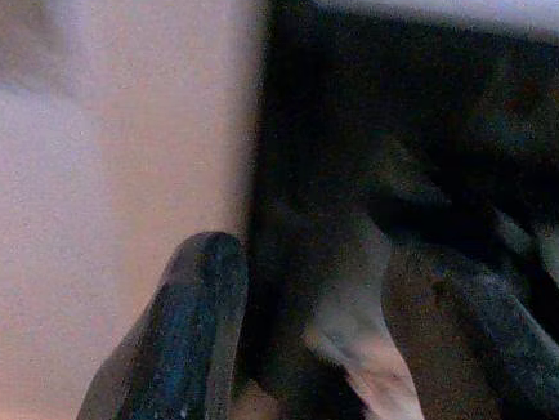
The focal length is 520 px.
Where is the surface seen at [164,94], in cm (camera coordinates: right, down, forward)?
(-6.8, -6.8, 30.9)

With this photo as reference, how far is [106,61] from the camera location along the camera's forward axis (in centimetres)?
29.7

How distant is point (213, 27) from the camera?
0.277m

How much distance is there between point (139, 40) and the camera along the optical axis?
0.940 ft

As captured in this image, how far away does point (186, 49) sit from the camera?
0.287m

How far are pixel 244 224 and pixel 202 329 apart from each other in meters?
0.297

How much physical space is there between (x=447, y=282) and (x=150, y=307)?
0.045 meters

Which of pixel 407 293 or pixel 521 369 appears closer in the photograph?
pixel 521 369

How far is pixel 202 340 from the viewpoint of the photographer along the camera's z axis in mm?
67

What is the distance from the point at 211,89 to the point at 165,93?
2.9 cm

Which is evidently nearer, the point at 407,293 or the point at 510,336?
the point at 510,336

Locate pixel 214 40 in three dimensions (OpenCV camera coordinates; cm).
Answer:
(-3.5, -9.1, 28.2)

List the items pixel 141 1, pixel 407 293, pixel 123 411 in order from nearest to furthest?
pixel 123 411
pixel 407 293
pixel 141 1

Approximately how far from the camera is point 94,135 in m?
0.336

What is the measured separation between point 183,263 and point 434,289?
1.58 inches

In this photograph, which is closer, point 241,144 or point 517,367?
point 517,367

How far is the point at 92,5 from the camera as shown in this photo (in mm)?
275

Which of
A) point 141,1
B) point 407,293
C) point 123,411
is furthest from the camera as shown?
point 141,1

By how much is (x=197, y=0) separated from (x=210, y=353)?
23.9cm

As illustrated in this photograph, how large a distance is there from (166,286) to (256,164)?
9.79 inches

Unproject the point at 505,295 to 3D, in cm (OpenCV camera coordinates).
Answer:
(3.4, 1.3, 7.7)

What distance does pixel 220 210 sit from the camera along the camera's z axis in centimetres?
36.8

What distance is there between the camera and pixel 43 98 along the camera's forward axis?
31.9 cm
